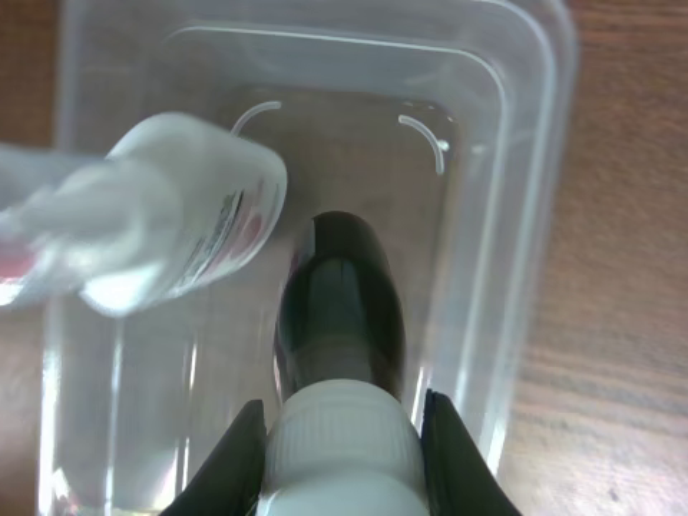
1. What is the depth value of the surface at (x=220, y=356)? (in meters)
about 0.234 m
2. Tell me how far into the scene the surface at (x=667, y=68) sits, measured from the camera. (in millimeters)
about 201 mm
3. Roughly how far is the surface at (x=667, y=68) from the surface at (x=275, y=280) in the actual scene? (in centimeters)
about 19.3 cm
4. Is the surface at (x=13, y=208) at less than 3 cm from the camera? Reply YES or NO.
NO
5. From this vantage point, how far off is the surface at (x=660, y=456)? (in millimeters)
about 221 mm
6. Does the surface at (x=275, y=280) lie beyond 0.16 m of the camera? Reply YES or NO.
YES
